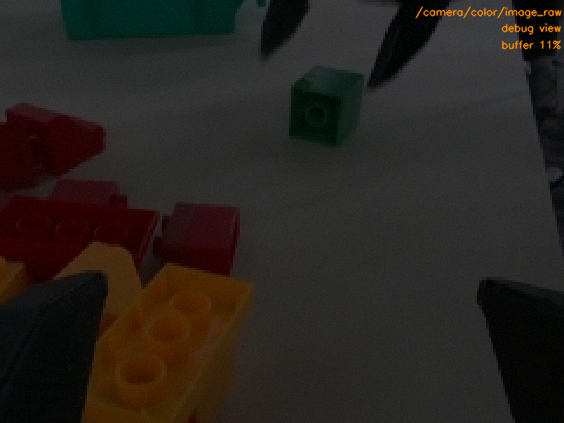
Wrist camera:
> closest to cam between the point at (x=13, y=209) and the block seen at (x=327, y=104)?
the point at (x=13, y=209)
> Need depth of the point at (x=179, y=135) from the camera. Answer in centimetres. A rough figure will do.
33 cm
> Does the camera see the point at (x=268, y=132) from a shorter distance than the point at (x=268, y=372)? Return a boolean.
false
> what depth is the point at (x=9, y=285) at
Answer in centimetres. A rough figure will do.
18 cm
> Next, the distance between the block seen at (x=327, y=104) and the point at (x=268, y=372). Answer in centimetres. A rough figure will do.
17 cm
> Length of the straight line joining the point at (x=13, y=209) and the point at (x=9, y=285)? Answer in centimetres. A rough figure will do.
4 cm
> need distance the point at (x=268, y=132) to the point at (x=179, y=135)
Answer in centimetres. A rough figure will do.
5 cm
